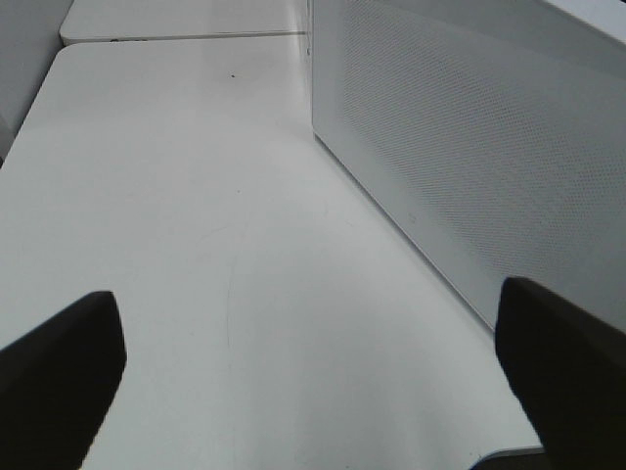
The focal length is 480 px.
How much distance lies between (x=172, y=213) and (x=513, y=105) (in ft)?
1.072

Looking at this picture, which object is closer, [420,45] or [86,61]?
[420,45]

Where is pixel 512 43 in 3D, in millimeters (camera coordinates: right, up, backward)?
(111, 94, -270)

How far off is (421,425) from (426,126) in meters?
0.218

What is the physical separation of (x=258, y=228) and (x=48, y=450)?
378 millimetres

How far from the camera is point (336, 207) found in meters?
0.483

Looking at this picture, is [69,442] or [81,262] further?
[81,262]

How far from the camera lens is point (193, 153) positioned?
0.538m

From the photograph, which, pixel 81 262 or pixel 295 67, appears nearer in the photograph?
pixel 81 262

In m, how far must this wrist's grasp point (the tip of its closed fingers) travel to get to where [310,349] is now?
0.276

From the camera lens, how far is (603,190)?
10.05 inches

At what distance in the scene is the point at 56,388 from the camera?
0.093 m

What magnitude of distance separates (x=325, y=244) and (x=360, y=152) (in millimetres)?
97

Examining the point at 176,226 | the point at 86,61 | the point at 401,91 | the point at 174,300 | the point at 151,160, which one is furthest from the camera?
the point at 86,61

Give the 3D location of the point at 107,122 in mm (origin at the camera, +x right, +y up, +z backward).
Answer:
(-240, 106, -571)

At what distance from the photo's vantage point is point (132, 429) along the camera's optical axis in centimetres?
34.7

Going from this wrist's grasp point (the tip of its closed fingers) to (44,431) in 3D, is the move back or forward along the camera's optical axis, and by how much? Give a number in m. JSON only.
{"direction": "back", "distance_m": 0.032}

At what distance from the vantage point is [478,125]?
1.039 feet

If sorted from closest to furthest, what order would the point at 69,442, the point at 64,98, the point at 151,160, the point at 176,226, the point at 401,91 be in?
the point at 69,442
the point at 401,91
the point at 176,226
the point at 151,160
the point at 64,98

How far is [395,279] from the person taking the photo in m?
0.427

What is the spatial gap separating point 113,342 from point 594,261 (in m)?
0.264

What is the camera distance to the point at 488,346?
1.270ft

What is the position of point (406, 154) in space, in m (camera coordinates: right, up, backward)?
(0.079, 0.049, -0.402)

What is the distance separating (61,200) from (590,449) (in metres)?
0.508

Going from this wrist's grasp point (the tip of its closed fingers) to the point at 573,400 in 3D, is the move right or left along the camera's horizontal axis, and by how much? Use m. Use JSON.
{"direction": "right", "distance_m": 0.050}

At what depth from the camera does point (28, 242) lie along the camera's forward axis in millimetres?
458

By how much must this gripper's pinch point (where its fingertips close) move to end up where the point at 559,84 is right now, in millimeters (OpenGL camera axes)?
(130, 99, -134)
